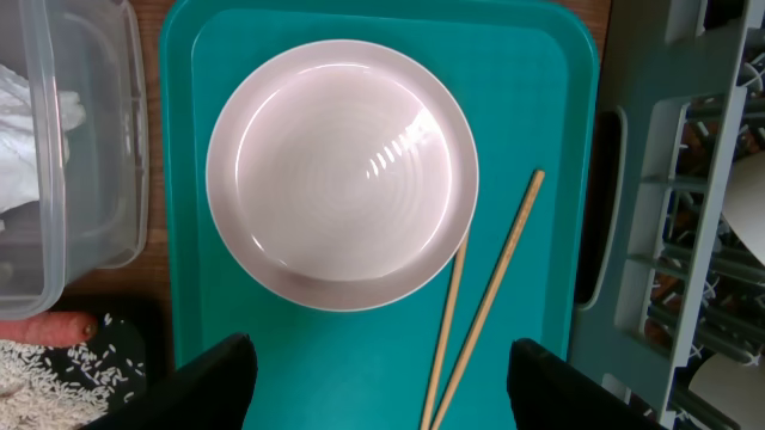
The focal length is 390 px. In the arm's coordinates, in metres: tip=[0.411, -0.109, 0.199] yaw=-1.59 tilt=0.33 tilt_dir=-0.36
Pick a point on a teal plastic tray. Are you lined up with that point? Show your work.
Teal plastic tray: at (508, 51)
Going straight down, the gripper lands at: (351, 224)
Gap right in the image: about 0.115 m
Gap up in the image: about 0.127 m
Image right, in the arm's axes = (cos(yaw), sin(yaw)) = (cos(-1.59), sin(-1.59)) = (-0.019, -1.000)
Image up, in the arm's axes = (-sin(yaw), cos(yaw)) = (1.000, -0.019)
Move = gap right * image right + gap up * image up = 0.115 * (-0.019, -1.000) + 0.127 * (1.000, -0.019) = (0.125, -0.117) m
Goal = tip + move = (0.411, -0.109) + (0.125, -0.117) = (0.536, -0.226) m
Distance to move = sqrt(0.125^2 + (-0.117)^2) = 0.171 m
Lined up (within 0.02 m)? 0.171 >= 0.02, so no
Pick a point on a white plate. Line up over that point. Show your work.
White plate: at (343, 161)
Going straight down, the gripper lands at: (351, 224)
Gap right in the image: about -0.006 m
Gap up in the image: about 0.045 m
Image right, in the arm's axes = (cos(yaw), sin(yaw)) = (cos(-1.59), sin(-1.59)) = (-0.019, -1.000)
Image up, in the arm's axes = (-sin(yaw), cos(yaw)) = (1.000, -0.019)
Move = gap right * image right + gap up * image up = -0.006 * (-0.019, -1.000) + 0.045 * (1.000, -0.019) = (0.045, 0.005) m
Goal = tip + move = (0.411, -0.109) + (0.045, 0.005) = (0.456, -0.104) m
Distance to move = sqrt(0.045^2 + 0.005^2) = 0.045 m
Lined up already (within 0.02 m)? 0.045 >= 0.02, so no
